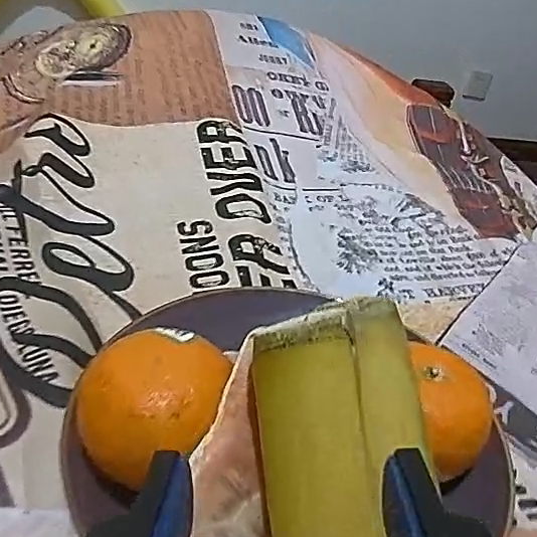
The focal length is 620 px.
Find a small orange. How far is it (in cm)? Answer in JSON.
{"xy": [152, 390], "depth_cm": 21.4}
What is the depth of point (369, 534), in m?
0.19
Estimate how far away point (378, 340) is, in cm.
21.6
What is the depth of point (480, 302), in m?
0.38
